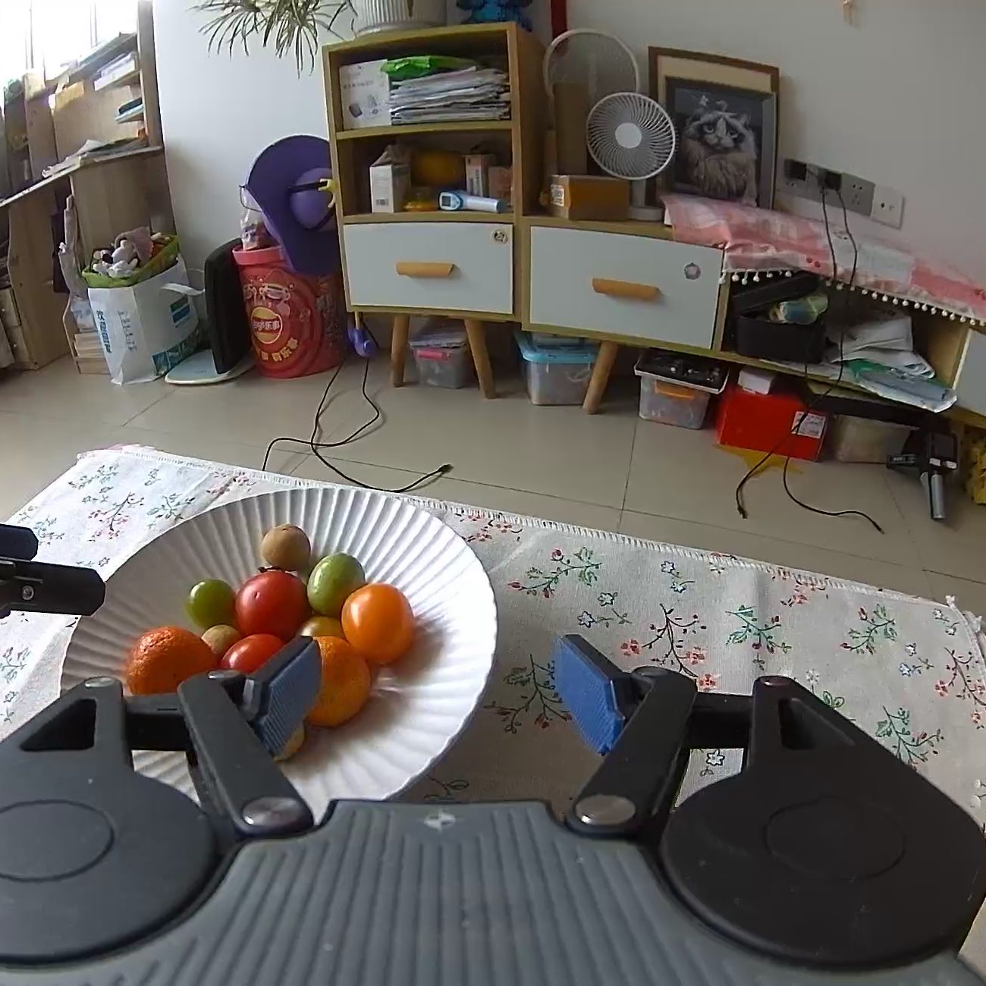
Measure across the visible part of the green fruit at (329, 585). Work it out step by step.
True size ≈ 3.1 cm
Edges: (312, 607), (353, 557)
Size in the image = sqrt((353 - 312)^2 + (607 - 557)^2) = 65 px
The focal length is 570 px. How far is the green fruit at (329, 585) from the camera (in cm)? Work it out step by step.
Distance = focal length * true size / size in the image = 570 * 3.1 / 65 = 27.2 cm
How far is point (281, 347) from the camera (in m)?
1.301
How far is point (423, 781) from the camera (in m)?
0.221
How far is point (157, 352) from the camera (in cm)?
141.3
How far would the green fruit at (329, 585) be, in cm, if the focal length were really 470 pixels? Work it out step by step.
Distance = focal length * true size / size in the image = 470 * 3.1 / 65 = 22.4 cm
